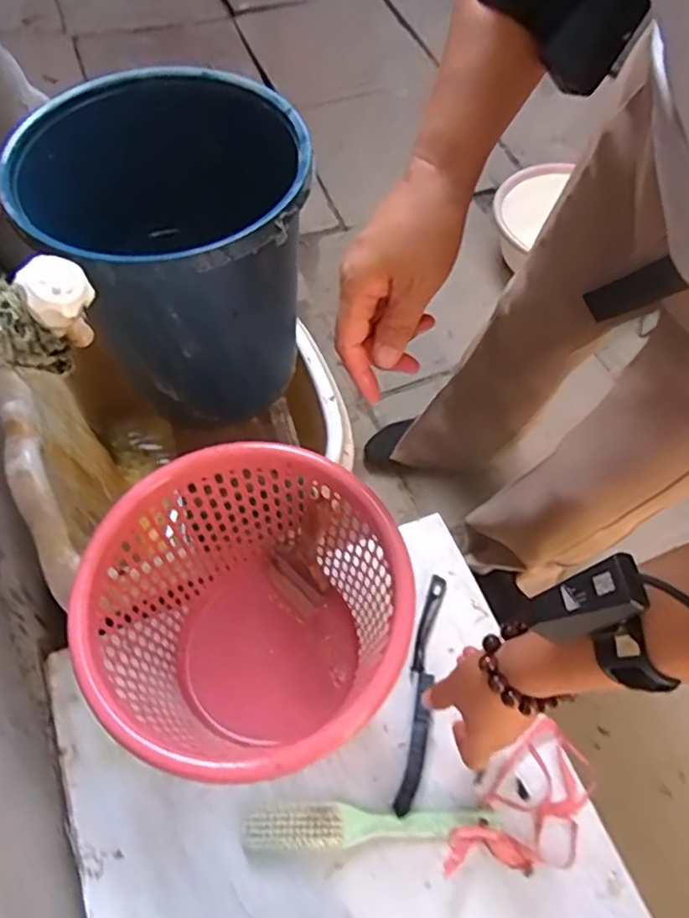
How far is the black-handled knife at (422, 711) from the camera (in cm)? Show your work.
Edge pixels: (436, 575), (405, 815)
True span across the view ≈ 24.1 cm
Span in pixels = √((436 − 405)² + (815 − 575)²) = 242 px
Focal length ≈ 620 px
Depth = focal length × true span / span in pixels = 620 × 24.1 / 242 = 61.7 cm
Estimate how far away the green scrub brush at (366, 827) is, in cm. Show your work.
Edge pixels: (241, 831), (494, 815)
True span across the view ≈ 22.9 cm
Span in pixels = √((494 − 241)² + (831 − 815)²) = 254 px
Depth = focal length × true span / span in pixels = 620 × 22.9 / 254 = 55.9 cm
